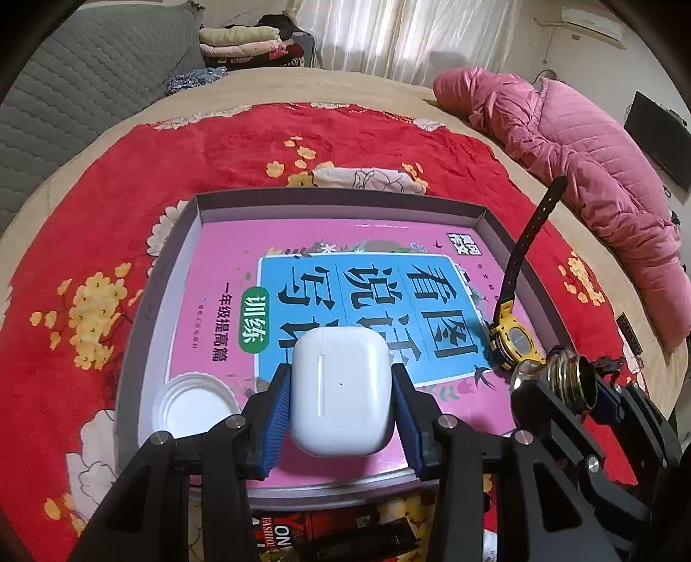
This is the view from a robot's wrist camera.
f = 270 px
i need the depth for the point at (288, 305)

17.6cm

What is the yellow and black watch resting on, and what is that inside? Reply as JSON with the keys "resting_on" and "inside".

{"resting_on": "pink book", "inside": "grey tray"}

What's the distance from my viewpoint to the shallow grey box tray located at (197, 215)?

20.4cm

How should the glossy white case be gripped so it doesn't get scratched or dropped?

gently, by its sides, with light pressure

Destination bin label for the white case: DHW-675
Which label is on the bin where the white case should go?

DHW-675

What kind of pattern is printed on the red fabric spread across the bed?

yellow and white flowers

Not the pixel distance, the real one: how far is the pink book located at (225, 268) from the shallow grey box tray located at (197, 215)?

6.8cm

